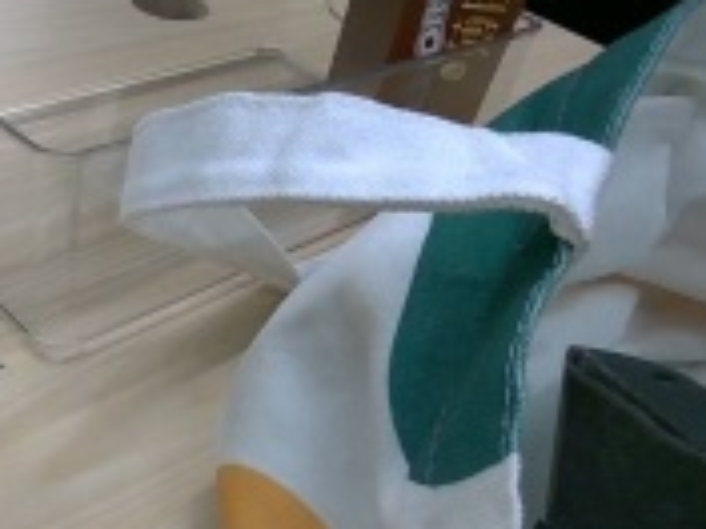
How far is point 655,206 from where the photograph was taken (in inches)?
11.95

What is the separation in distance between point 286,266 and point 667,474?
9.25 inches

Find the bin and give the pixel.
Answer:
(34, 118)

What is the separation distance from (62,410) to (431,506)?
0.510 feet

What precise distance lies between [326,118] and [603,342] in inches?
7.74

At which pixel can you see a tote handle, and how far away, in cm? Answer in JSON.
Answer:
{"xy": [355, 170], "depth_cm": 16.0}

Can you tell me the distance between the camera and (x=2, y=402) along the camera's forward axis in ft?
0.843

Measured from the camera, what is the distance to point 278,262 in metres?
0.309

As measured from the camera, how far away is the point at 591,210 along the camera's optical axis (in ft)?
0.511

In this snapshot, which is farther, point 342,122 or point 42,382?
point 42,382

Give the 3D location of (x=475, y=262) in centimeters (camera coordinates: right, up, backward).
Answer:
(2.3, 0.0, -18.0)

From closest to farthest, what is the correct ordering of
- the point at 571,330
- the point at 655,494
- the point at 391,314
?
1. the point at 655,494
2. the point at 391,314
3. the point at 571,330

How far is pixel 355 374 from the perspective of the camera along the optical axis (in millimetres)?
193

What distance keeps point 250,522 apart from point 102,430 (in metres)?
0.084

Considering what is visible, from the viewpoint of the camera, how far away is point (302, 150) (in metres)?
0.164

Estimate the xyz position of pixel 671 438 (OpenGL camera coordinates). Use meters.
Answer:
(0.029, -0.016, -0.085)

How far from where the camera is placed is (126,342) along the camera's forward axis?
0.293 meters

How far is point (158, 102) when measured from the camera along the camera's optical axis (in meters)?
0.439

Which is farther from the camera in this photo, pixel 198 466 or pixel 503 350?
pixel 198 466
